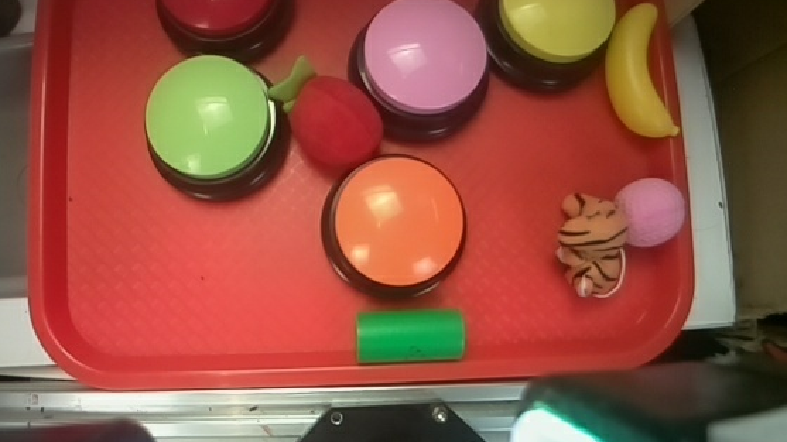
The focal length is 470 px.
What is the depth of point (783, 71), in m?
0.261
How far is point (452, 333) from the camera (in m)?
0.264
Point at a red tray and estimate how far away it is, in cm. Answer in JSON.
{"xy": [105, 319], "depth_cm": 29.3}
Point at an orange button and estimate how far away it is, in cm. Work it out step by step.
Location: (399, 219)
Edge pixels: (334, 221), (462, 221)
Span in the image = 462 − 334 = 128 px
Actual span ≈ 7.3 cm
Depth = focal length × actual span / span in the image = 470 × 7.3 / 128 = 26.8 cm
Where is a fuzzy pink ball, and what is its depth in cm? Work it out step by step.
Location: (653, 212)
Edge pixels: (644, 178), (663, 243)
Span in the image = √((663 − 644)² + (243 − 178)²) = 68 px
Actual span ≈ 4.0 cm
Depth = focal length × actual span / span in the image = 470 × 4.0 / 68 = 27.6 cm
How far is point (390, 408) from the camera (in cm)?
27.4
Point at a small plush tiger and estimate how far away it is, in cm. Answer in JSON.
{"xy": [594, 239], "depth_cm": 25.1}
